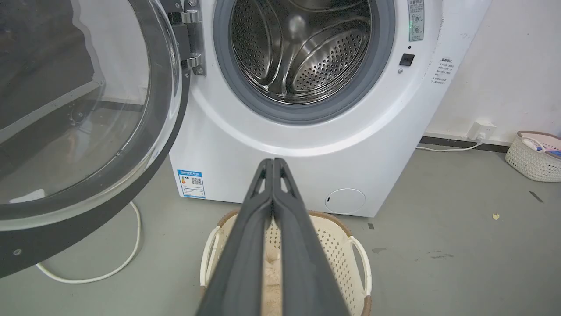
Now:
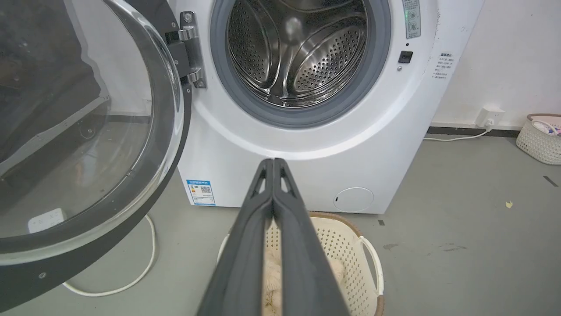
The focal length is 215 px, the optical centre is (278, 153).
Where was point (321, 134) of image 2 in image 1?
[317, 131]
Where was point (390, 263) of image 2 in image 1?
[377, 266]
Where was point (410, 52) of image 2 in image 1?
[412, 55]
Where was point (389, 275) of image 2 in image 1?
[376, 278]
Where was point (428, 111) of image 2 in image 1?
[425, 116]
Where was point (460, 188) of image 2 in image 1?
[450, 198]
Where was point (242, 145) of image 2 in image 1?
[238, 137]
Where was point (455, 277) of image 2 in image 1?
[441, 283]
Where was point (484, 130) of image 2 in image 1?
[476, 143]
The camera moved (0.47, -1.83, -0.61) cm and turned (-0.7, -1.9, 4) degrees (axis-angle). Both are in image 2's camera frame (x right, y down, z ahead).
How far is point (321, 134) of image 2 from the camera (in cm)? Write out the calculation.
Match in image 1: (317, 131)
Lens distortion: small
With the camera's turn undone = (317, 131) rotated by (0.7, 1.9, -4) degrees = (323, 125)
Disparity in y = 125 − 134 = -9 px, too small to triangulate
Depth ≈ 51.5 cm
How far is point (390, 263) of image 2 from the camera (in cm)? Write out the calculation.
Match in image 1: (377, 266)
Lens distortion: small
With the camera's turn undone = (377, 266) rotated by (0.7, 1.9, -4) degrees = (393, 257)
Disparity in y = 257 − 263 = -6 px, too small to triangulate
Depth ≈ 57.1 cm
